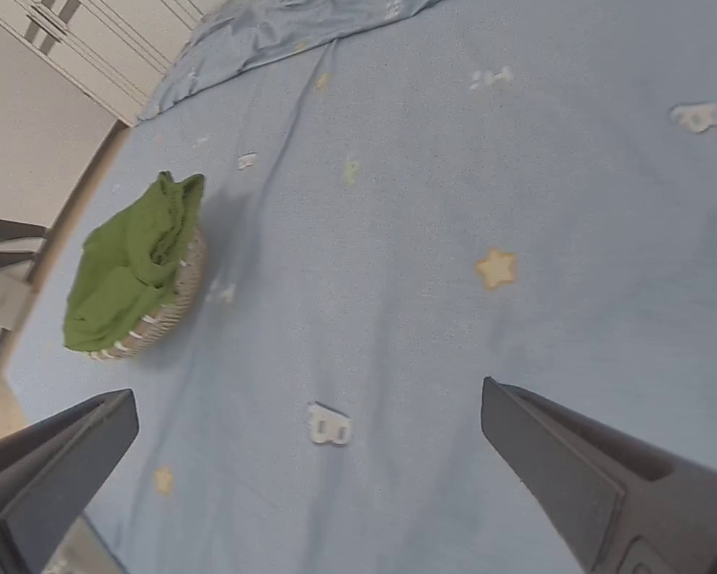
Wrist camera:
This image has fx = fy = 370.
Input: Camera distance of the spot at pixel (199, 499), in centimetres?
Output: 35.9
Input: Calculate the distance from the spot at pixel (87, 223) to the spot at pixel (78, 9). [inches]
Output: 48.4
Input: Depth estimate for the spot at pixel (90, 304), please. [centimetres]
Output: 42.3
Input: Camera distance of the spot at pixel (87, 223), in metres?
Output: 0.922
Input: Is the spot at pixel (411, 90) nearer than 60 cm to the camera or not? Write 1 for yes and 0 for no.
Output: 1
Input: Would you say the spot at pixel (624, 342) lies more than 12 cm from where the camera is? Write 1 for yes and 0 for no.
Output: 1
